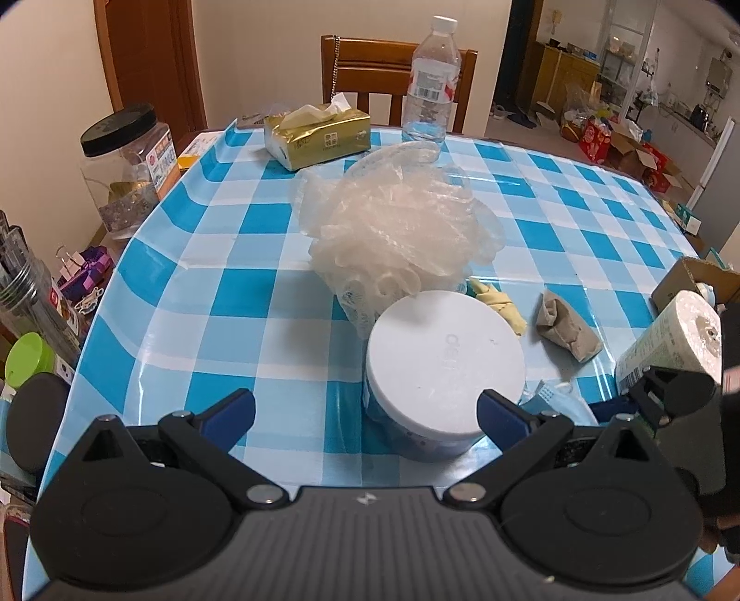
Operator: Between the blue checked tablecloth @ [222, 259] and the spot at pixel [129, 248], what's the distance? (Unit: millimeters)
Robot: 98 millimeters
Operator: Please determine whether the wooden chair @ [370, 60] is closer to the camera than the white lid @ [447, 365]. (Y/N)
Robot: N
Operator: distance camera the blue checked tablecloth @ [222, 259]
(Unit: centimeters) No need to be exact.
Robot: 32 centimeters
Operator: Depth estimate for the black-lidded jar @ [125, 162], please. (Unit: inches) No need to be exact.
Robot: 10 inches
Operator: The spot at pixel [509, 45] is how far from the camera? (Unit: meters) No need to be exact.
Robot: 2.64 meters
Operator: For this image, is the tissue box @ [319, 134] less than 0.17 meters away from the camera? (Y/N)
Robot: N
